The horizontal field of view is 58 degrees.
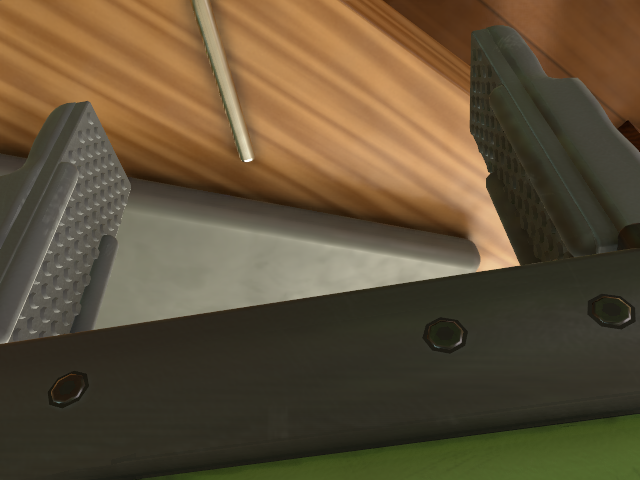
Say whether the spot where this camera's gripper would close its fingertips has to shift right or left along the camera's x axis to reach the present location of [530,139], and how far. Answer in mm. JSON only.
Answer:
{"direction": "right", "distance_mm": 46}

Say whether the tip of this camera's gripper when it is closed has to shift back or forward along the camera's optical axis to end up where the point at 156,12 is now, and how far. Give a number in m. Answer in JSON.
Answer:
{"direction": "forward", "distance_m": 0.148}

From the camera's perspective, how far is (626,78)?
1164 millimetres

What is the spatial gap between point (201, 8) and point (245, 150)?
3.45 inches

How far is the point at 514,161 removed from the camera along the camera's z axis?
116 mm

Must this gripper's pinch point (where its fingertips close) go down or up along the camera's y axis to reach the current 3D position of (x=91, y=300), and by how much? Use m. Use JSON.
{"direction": "down", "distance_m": 0.046}

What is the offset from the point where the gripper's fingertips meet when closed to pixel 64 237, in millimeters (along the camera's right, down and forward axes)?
(-45, 32, -30)

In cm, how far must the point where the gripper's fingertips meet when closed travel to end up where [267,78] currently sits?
18.8

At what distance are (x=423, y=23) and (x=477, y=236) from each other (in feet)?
2.502

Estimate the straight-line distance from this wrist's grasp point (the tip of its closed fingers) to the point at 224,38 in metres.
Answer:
0.182

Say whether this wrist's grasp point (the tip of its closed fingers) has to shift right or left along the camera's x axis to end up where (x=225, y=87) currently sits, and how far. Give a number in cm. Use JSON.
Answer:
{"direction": "left", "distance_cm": 4.4}

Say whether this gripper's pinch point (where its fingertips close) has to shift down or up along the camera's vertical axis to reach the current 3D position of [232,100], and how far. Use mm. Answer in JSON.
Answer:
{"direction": "up", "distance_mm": 47}

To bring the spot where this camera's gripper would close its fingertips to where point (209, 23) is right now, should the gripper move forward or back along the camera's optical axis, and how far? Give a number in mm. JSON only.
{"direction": "forward", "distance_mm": 146}

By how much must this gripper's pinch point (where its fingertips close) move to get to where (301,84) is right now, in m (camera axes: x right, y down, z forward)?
(-0.002, -0.057, 0.180)

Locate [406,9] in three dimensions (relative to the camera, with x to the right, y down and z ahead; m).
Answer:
(0.158, -0.421, 1.045)

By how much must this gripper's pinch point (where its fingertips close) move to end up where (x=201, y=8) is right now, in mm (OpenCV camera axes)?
(-51, -85, 140)

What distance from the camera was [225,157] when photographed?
362 millimetres

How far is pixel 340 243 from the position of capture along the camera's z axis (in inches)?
14.97

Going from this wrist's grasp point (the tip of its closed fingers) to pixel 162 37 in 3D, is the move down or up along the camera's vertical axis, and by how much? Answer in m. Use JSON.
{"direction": "up", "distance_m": 0.076}

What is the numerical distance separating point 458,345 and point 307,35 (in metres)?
0.279
